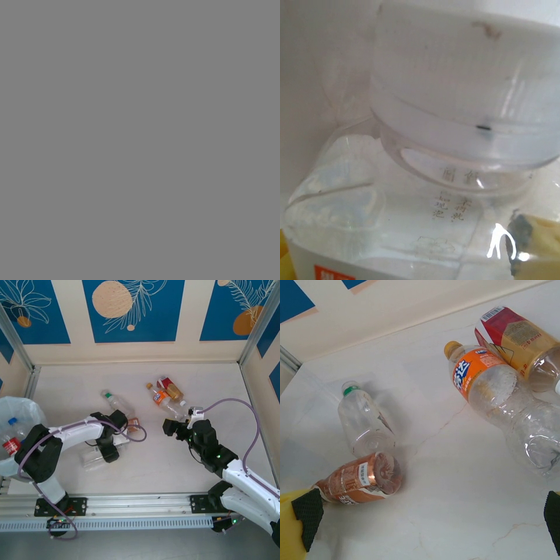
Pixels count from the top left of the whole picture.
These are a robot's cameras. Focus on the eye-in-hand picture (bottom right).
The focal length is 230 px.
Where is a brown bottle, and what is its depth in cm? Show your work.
Pixel: (358, 481)
Opposite edges: (349, 462), (365, 502)
Size in pixels = sqrt((365 - 349)^2 + (502 - 462)^2) = 43 px
Real size ≈ 5.5 cm
Depth = focal length * real size / size in pixels = 230 * 5.5 / 43 = 29.4 cm
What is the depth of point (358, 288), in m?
0.550
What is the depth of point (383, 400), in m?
0.450
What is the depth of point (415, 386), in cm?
43.0
